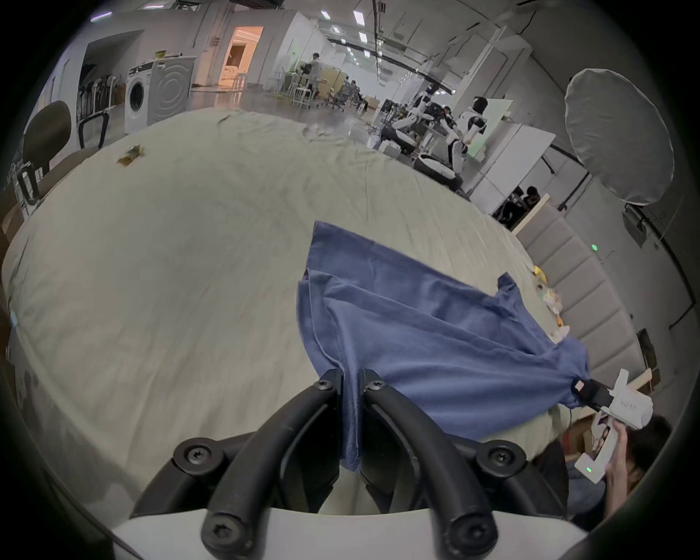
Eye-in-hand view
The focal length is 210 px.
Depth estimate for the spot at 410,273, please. about 33.6 centimetres
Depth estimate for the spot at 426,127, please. about 298.4 centimetres
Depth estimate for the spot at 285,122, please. about 68.0 centimetres
